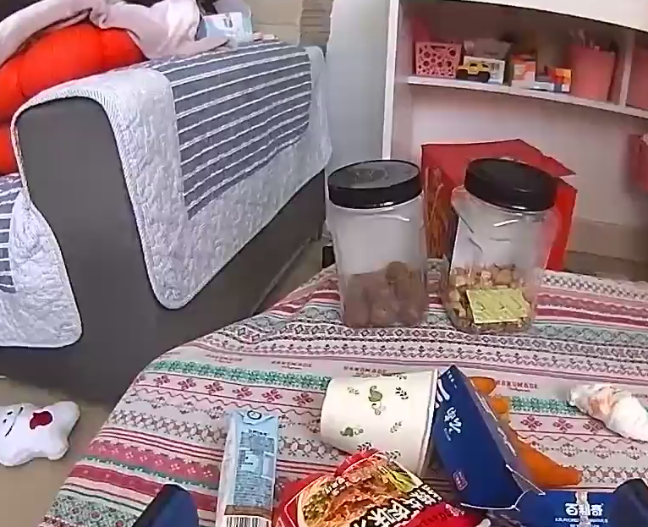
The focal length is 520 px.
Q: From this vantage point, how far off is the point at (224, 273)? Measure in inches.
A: 32.9 inches
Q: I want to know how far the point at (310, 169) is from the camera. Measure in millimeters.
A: 1160 millimeters
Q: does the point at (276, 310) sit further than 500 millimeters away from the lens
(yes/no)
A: yes
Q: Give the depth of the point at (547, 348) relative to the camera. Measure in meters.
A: 0.499 meters
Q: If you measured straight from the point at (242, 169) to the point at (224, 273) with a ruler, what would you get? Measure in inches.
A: 6.8 inches
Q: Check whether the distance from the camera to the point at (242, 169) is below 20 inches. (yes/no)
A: no
